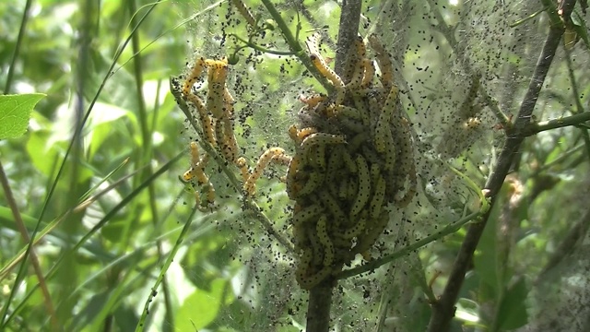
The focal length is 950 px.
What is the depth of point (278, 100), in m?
0.317
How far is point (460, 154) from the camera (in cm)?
34.2
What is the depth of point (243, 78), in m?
0.322
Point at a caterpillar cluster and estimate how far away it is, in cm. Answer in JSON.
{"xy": [347, 163], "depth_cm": 28.1}
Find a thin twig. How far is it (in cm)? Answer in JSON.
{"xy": [230, 173], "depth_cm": 29.5}
